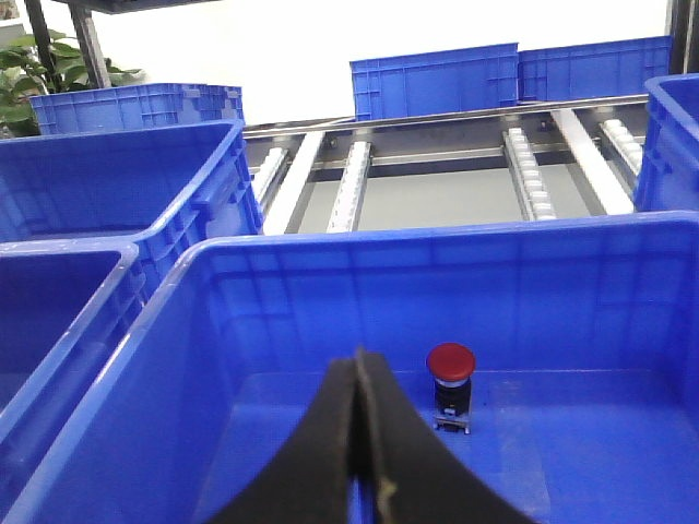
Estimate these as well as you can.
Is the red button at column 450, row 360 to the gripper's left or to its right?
Right.
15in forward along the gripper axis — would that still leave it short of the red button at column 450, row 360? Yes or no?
No.
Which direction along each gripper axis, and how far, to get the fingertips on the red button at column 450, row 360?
Right 3.1in, then down 6.6in, then forward 11.0in.
